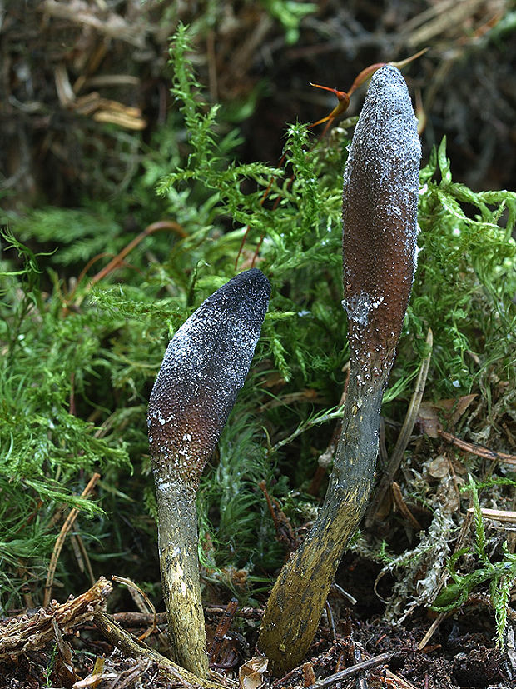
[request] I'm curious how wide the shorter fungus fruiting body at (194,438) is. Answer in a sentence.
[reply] It's about 7 millimetres across.
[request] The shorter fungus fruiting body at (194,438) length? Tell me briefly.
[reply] About 43 millimetres.
